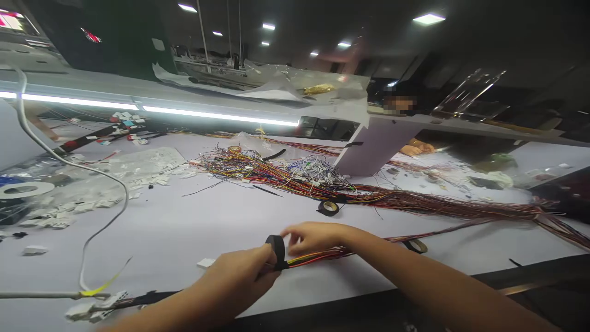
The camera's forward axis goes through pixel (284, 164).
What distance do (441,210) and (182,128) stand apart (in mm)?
1230

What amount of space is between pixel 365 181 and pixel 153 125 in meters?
1.067

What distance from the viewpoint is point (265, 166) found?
57.6cm

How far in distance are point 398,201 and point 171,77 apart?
2.637ft

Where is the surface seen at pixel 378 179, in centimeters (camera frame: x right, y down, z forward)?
(43.8, 9.3, 67.8)

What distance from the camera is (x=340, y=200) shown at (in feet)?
1.632

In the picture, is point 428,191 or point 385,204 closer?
point 385,204

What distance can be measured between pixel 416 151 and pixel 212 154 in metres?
1.235

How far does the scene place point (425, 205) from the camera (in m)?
0.553

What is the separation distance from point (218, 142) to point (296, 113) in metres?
0.563

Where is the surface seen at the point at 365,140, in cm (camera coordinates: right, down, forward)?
(30.0, -11.8, 54.1)

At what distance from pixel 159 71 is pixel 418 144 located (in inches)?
56.86

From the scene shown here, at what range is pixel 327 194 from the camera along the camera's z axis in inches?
20.31

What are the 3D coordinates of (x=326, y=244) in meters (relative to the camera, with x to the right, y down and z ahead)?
(0.075, 0.191, 0.262)

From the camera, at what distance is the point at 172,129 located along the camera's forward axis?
0.748 metres

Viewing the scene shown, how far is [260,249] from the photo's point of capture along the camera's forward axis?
205 mm

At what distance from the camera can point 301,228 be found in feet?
0.972

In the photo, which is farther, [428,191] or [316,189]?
[428,191]

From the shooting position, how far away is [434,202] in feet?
1.885

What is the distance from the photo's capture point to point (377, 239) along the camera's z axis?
0.783 feet
